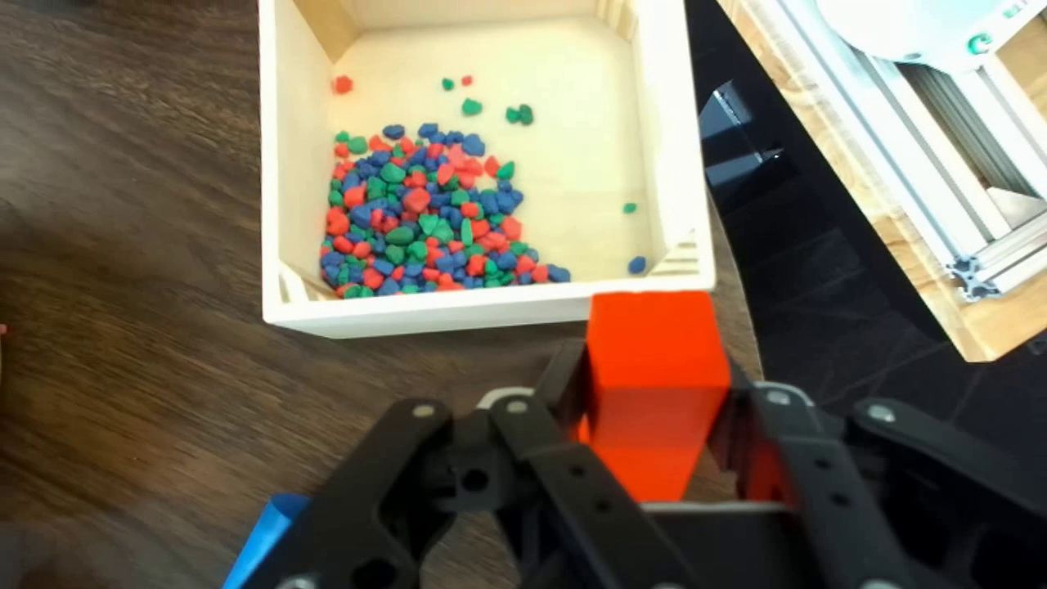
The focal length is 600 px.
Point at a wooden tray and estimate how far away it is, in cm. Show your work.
Pixel: (457, 313)
Edges: (261, 169), (702, 164)
Size in pixels = sqrt((702 - 261)^2 + (169 - 164)^2) = 441 px
Actual size: about 13.3 cm
Depth = focal length * actual size / size in pixels = 600 * 13.3 / 441 = 18.1 cm
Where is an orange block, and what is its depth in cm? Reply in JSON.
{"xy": [657, 339], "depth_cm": 14.7}
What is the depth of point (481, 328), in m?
0.234
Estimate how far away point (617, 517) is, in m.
0.086
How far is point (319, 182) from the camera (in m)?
0.221
